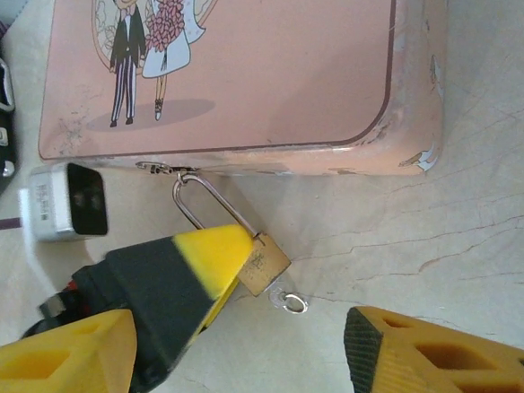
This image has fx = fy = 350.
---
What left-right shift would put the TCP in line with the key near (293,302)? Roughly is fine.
Right: 0.03 m.

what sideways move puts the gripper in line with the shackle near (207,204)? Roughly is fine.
Left: 0.02 m.

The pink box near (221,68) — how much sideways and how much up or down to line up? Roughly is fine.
Left: 0.01 m and up: 0.05 m.

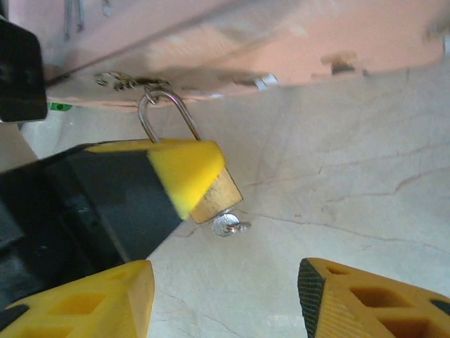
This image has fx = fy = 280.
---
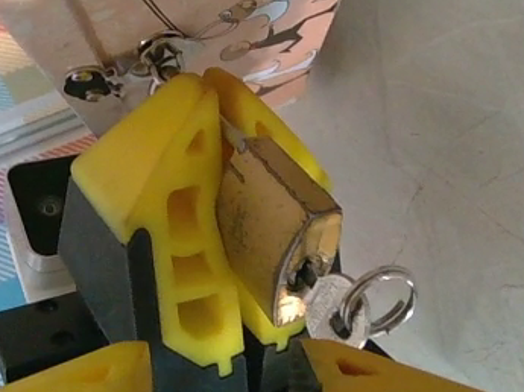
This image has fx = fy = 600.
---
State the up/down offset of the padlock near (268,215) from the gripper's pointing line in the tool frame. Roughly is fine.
Up: 0.01 m.

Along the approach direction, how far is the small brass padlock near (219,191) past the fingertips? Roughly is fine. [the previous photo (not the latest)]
About 0.06 m.

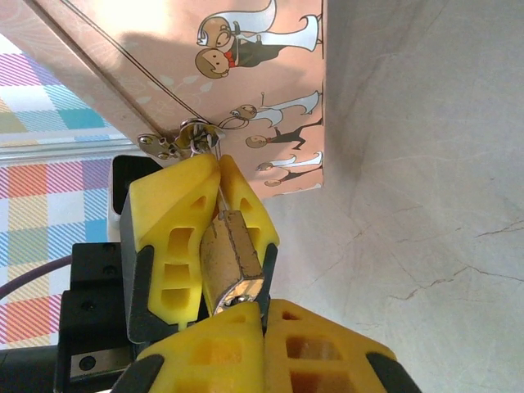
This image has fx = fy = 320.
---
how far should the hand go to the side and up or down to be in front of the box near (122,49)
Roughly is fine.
Left: 0.04 m and up: 0.07 m.

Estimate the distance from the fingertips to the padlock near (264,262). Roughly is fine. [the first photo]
About 0.11 m.

